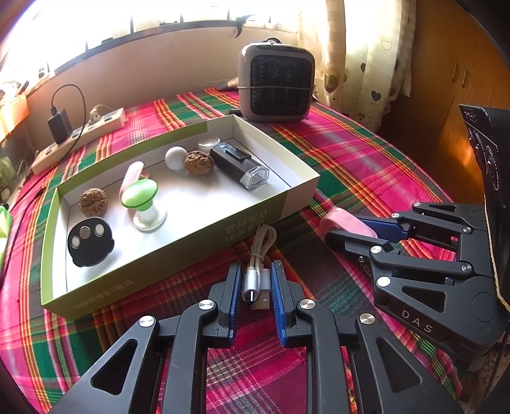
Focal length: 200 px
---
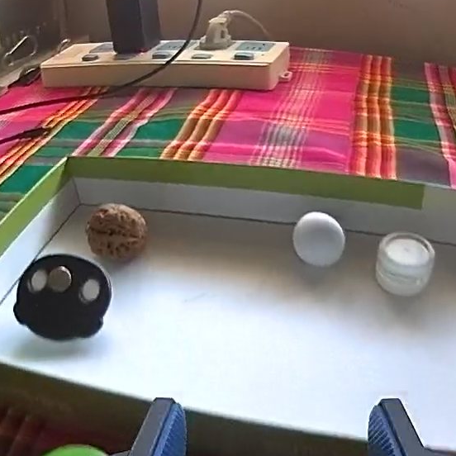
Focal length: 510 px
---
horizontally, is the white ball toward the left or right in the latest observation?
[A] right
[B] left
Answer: [A]
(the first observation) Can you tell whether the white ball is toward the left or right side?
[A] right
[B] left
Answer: [B]
